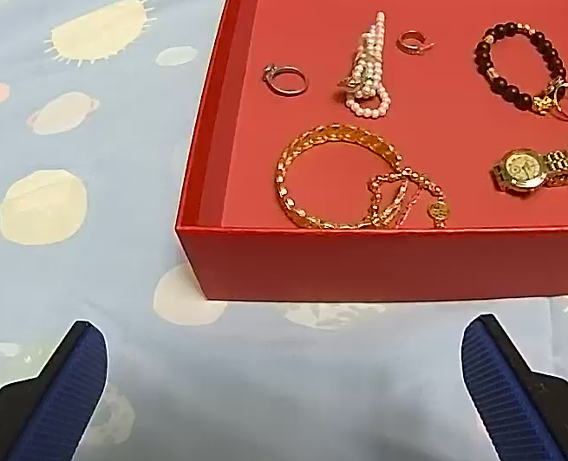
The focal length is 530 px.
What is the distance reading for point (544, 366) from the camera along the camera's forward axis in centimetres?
18.1

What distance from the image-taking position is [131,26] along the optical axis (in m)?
0.311

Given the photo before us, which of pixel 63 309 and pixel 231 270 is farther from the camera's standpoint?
pixel 63 309

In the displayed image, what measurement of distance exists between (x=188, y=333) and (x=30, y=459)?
0.127 meters

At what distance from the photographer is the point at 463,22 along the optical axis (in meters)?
0.296

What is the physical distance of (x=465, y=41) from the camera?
0.937 feet

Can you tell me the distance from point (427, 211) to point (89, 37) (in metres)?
0.232

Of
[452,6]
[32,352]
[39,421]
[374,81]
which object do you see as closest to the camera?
[39,421]

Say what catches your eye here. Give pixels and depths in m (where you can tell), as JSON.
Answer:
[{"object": "shallow red box", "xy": [475, 265], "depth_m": 0.175}, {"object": "small gold ring", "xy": [414, 42]}, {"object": "dark bead bracelet", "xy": [519, 66]}, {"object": "silver ring", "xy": [286, 79]}, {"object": "gold bangle", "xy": [336, 178]}, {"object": "light blue planet-print cloth", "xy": [153, 451], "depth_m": 0.173}]

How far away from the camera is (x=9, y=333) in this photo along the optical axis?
19.9 centimetres

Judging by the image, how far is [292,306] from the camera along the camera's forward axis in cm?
20.3

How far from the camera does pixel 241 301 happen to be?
0.205 meters

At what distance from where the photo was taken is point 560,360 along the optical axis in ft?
0.594

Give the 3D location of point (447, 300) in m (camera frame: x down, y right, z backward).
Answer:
(0.027, 0.063, -0.198)

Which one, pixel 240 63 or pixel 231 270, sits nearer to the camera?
pixel 231 270

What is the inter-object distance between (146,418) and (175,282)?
0.187 feet

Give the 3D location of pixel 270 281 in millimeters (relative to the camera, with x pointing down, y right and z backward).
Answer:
(18, -5, -189)

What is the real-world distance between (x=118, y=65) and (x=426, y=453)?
0.255 metres
